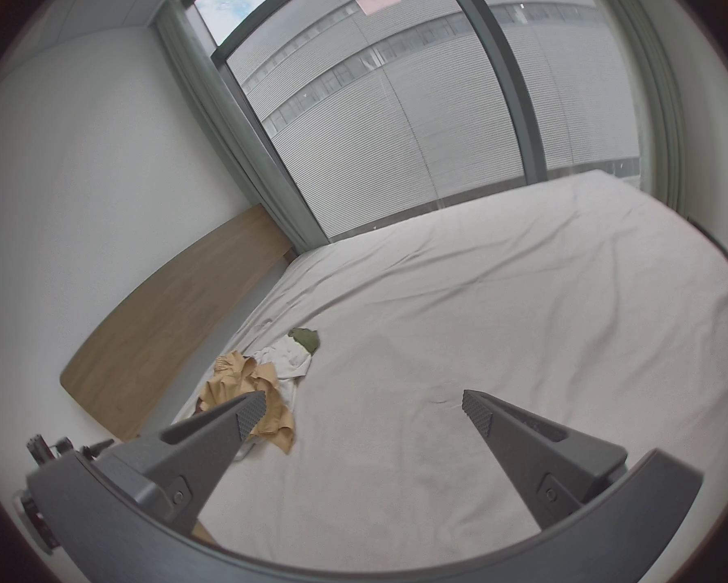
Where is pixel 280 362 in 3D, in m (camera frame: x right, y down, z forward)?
(-0.236, 0.199, 0.558)

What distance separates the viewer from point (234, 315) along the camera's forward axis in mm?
1080

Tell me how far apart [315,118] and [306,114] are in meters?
0.07

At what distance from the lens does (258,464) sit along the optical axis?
0.38 m

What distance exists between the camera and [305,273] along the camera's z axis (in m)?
1.14

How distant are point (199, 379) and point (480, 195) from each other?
68.82 inches

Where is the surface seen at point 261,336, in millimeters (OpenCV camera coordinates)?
(-420, 186, 813)

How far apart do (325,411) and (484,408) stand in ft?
1.44

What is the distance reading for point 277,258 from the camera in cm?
135.8

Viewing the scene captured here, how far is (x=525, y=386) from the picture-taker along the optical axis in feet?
0.91

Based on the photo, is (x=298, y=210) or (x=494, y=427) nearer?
(x=494, y=427)

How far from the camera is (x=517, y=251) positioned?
1.705ft

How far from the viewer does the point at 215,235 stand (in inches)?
39.93

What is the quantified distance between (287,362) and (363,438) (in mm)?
309

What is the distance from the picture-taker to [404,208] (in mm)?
1202

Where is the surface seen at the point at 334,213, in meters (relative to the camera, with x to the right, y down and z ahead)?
(-0.193, -0.512, 1.348)

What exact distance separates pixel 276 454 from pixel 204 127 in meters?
1.82

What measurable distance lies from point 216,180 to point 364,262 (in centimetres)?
114.3

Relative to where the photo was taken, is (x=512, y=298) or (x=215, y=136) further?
(x=215, y=136)

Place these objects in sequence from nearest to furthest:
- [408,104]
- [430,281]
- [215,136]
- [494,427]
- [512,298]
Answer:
1. [494,427]
2. [512,298]
3. [430,281]
4. [408,104]
5. [215,136]

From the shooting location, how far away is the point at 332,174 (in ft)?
3.93

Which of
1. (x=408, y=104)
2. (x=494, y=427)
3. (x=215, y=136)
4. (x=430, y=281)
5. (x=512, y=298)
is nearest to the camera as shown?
(x=494, y=427)

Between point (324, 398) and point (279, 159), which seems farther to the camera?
point (279, 159)
